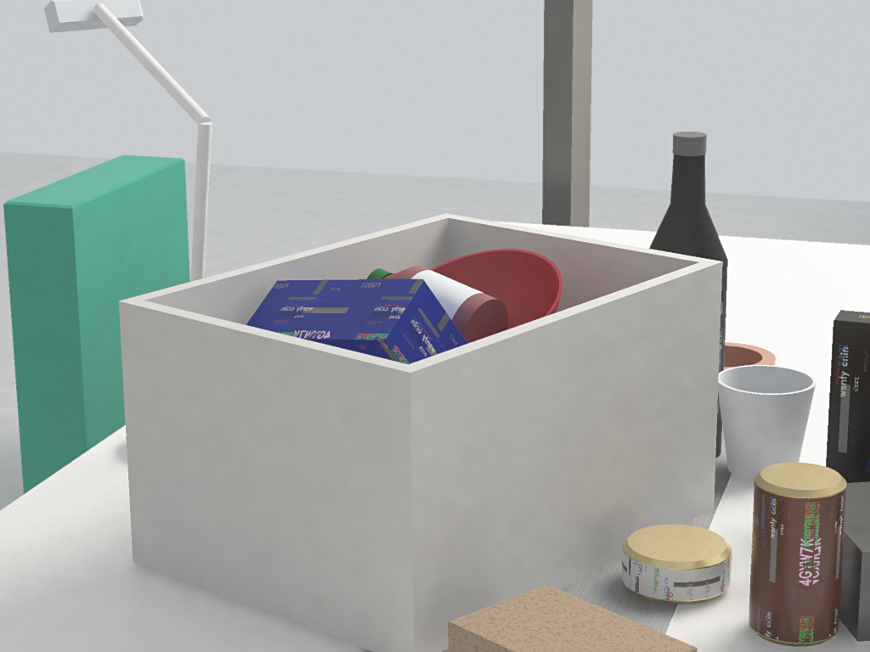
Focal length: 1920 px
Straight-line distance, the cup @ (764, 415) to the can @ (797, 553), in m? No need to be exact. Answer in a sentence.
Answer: They're about 0.3m apart.
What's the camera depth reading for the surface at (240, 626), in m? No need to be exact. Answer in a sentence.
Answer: It's about 1.4m away.
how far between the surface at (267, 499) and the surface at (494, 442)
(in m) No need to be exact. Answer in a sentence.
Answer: They're about 0.2m apart.
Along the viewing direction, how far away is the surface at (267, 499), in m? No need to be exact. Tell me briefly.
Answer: About 1.4m.
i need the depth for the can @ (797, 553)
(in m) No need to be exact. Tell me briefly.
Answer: 1.4m.
